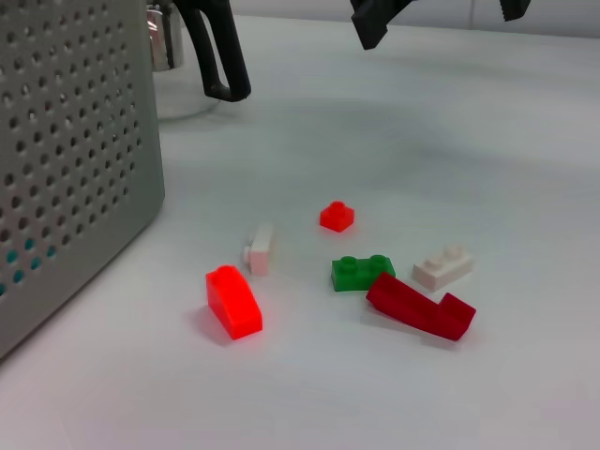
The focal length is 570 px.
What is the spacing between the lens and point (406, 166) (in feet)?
1.410

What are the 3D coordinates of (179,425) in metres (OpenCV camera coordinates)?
(-0.046, 0.078, 0.229)

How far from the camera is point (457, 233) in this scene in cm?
34.9

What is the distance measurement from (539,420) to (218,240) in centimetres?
19.6

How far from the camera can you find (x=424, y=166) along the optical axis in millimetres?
430

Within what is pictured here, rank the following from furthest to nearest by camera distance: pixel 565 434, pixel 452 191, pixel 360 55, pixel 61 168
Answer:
pixel 360 55, pixel 452 191, pixel 61 168, pixel 565 434

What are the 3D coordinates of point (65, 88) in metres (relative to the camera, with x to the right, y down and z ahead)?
(-0.101, -0.062, 0.254)

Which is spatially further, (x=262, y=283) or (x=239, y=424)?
(x=262, y=283)

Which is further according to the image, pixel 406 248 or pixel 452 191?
pixel 452 191

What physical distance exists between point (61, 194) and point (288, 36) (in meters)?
0.569

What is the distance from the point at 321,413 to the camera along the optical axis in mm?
233

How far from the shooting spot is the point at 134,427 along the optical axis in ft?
0.751

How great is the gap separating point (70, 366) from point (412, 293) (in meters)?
0.162

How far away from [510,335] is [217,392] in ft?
0.457

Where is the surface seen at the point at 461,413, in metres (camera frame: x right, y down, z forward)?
(0.068, 0.075, 0.233)

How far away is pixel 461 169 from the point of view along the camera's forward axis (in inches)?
16.72

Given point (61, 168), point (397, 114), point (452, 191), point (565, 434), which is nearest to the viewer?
point (565, 434)

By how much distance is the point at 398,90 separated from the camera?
0.576m

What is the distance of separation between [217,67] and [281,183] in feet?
0.508

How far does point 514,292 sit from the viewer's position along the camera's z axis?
30.0 cm

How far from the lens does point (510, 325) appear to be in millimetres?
278

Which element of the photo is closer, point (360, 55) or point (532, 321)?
point (532, 321)

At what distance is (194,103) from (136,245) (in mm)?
235
